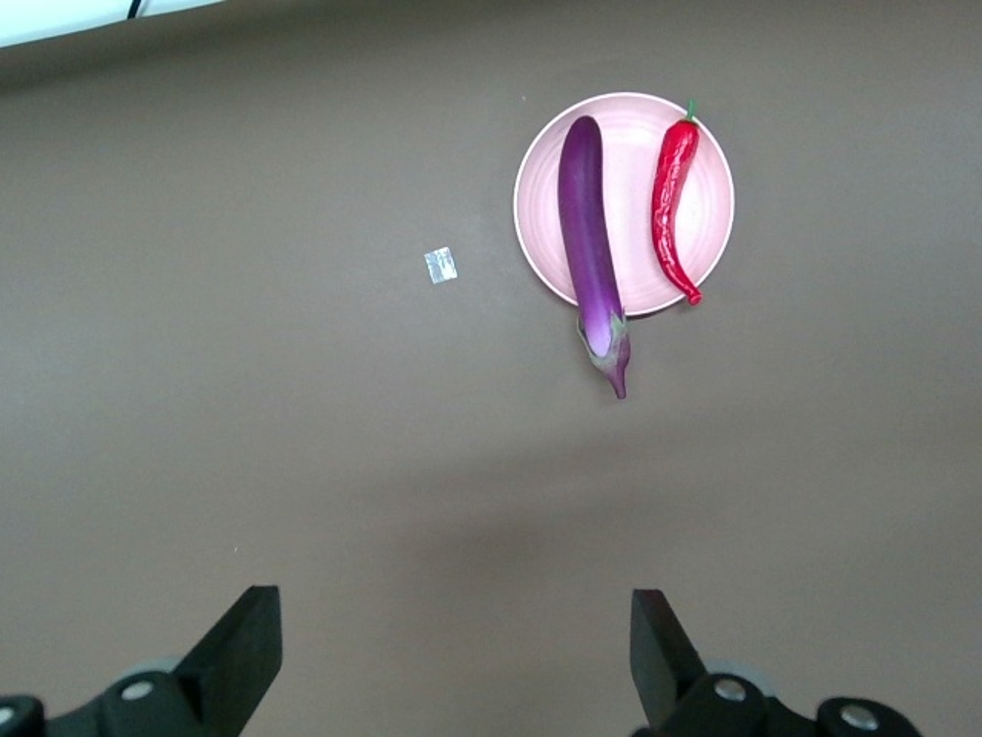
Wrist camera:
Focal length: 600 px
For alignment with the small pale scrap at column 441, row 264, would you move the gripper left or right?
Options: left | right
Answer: left
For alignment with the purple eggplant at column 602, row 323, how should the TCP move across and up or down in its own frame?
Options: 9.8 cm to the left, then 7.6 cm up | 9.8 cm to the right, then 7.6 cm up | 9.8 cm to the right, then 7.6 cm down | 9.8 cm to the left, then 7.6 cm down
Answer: 9.8 cm to the right, then 7.6 cm up
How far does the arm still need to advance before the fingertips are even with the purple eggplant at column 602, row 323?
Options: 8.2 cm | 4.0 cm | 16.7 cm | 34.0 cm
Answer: 34.0 cm
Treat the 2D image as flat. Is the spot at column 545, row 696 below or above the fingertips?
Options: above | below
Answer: below
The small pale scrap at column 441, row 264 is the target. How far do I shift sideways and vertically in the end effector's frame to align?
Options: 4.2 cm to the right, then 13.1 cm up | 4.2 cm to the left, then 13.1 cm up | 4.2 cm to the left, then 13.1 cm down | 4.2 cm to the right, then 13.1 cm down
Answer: 4.2 cm to the left, then 13.1 cm up
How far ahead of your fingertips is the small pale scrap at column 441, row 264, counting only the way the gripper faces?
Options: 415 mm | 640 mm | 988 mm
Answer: 415 mm
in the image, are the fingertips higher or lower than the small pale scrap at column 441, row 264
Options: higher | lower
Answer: lower
